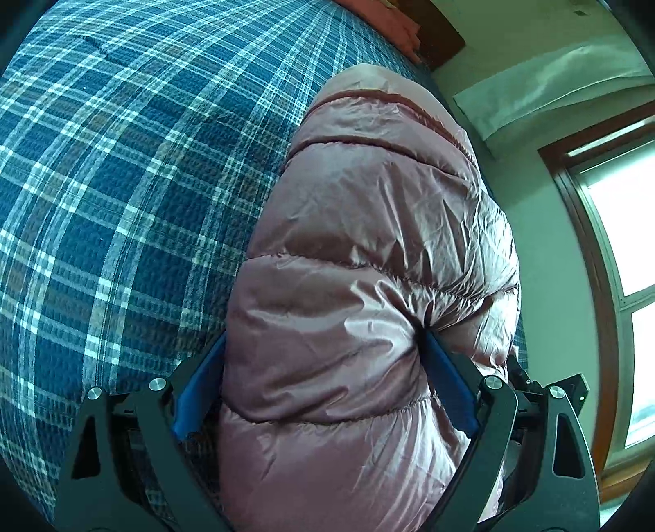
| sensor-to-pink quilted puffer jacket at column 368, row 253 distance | 9.2 cm |
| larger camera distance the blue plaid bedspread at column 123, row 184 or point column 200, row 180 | point column 200, row 180 |
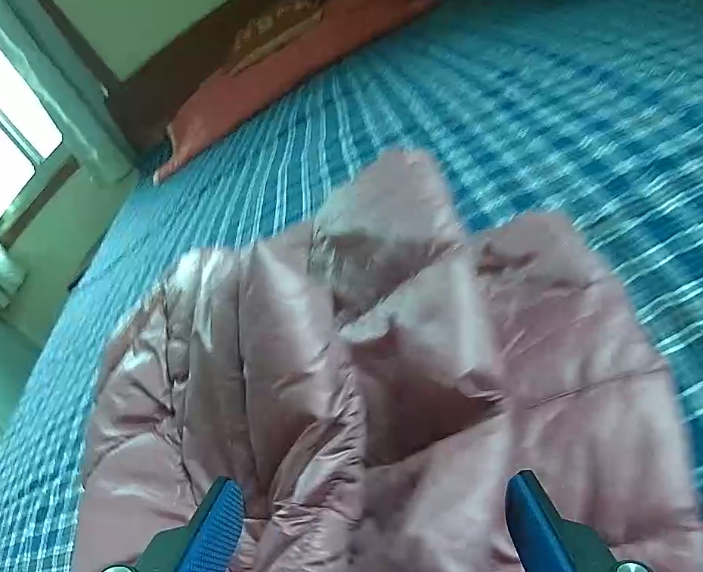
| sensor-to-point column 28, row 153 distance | 177.8 cm |
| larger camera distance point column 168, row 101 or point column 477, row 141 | point column 168, row 101 |
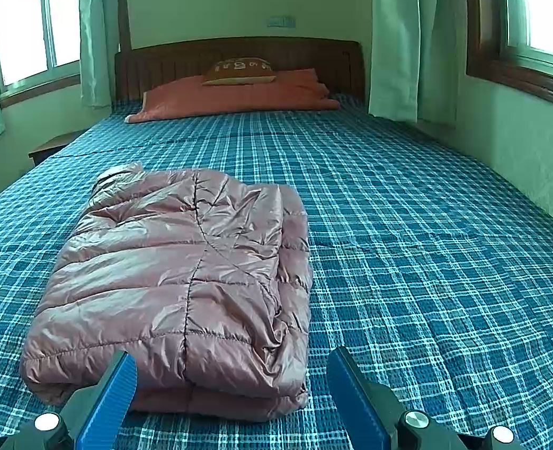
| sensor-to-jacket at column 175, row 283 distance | 26.1 cm |
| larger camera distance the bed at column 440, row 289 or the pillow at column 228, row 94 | the pillow |
